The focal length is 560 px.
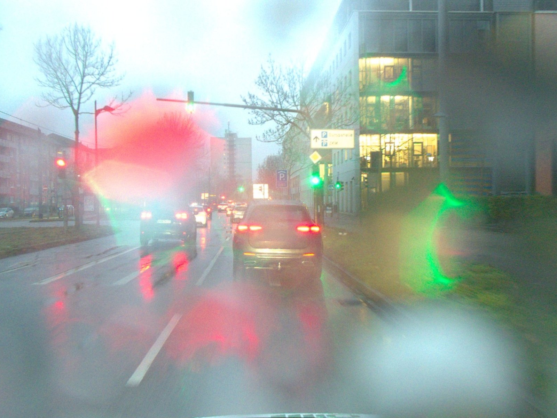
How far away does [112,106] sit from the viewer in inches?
1079

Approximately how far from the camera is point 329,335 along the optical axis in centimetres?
1052

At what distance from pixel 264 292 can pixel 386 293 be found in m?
2.55

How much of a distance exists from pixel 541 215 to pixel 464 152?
104 feet

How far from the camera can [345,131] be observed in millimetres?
24981

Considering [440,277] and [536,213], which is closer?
[440,277]

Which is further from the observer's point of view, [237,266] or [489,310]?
[237,266]

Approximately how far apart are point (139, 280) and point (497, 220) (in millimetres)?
23005

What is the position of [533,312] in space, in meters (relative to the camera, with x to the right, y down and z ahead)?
(2.95, 1.15, 6.47)

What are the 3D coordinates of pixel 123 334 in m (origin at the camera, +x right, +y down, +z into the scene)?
(-1.79, 1.38, 6.52)

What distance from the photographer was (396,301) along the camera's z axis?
8073mm

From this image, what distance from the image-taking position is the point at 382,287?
9.41 meters

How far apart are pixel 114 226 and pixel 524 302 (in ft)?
88.7

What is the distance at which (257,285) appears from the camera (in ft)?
34.9

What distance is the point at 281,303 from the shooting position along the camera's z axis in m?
10.6

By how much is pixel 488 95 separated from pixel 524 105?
11.8ft

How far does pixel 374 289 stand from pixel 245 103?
54.4 ft

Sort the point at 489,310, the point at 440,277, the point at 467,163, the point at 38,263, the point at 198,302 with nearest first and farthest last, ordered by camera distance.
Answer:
the point at 489,310, the point at 198,302, the point at 440,277, the point at 38,263, the point at 467,163

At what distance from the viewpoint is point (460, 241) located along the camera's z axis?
19439mm

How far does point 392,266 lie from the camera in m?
11.4

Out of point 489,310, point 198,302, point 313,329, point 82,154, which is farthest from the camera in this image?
point 82,154

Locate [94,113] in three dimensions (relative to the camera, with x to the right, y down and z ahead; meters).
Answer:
(-9.01, -4.44, 27.59)

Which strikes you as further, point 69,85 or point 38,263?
point 69,85
